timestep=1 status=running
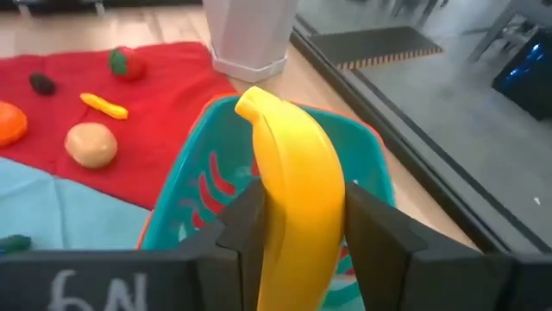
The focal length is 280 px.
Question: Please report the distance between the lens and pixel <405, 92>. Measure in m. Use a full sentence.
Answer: From the viewpoint of this photo, pixel <405, 92> is 2.100 metres away.

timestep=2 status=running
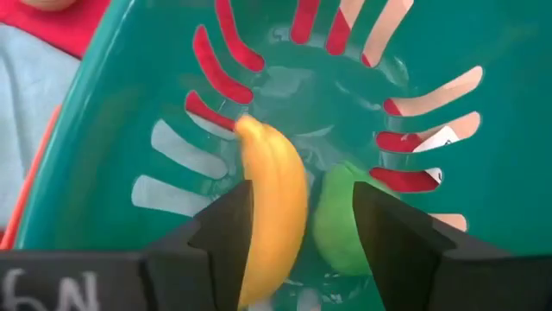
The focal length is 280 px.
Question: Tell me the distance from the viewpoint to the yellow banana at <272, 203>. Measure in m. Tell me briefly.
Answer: The depth of the yellow banana at <272, 203> is 0.131 metres.

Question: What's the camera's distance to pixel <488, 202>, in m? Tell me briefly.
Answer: In camera coordinates, pixel <488, 202> has a depth of 0.125 metres.

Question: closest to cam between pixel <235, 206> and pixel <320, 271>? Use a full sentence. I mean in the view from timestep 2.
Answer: The nearer to the camera, of pixel <235, 206> and pixel <320, 271>, is pixel <235, 206>.

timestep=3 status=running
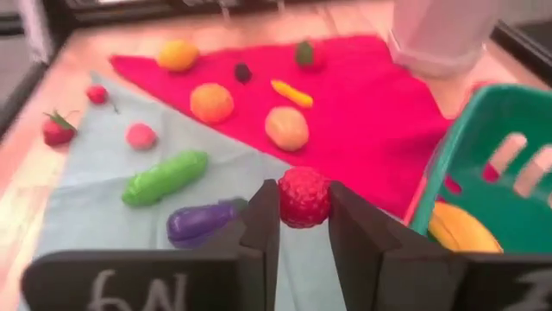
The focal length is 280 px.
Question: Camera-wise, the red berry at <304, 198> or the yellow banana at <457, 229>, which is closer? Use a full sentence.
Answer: Of the red berry at <304, 198> and the yellow banana at <457, 229>, the lower depth value goes to the red berry.

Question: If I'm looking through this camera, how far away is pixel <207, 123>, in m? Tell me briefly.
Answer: The distance between the lens and pixel <207, 123> is 0.347 metres.

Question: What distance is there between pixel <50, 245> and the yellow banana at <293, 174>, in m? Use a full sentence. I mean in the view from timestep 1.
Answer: Going straight from pixel <50, 245> to the yellow banana at <293, 174> covers 0.258 metres.

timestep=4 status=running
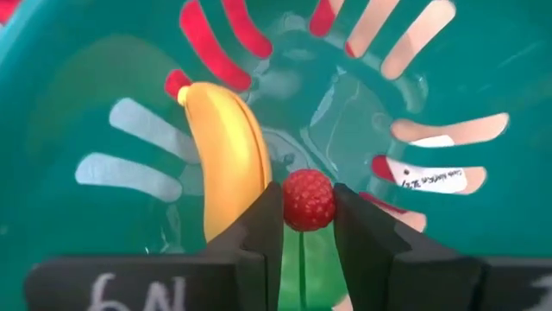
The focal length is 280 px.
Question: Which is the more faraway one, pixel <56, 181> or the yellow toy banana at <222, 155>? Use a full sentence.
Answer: From the camera's viewpoint, the farther of pixel <56, 181> and the yellow toy banana at <222, 155> is the yellow toy banana at <222, 155>.

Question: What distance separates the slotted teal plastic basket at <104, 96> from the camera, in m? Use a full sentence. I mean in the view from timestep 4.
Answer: From the lens, the slotted teal plastic basket at <104, 96> is about 0.106 metres away.

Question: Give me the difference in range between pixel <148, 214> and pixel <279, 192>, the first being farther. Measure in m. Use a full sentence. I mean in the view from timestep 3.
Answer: The depth of pixel <148, 214> exceeds that of pixel <279, 192> by 0.176 metres.

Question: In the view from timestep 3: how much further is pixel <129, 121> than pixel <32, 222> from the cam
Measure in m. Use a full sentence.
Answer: Along the optical axis, pixel <129, 121> is offset behind pixel <32, 222> by 0.082 metres.

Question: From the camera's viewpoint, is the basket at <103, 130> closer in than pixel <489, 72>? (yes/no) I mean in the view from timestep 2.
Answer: yes

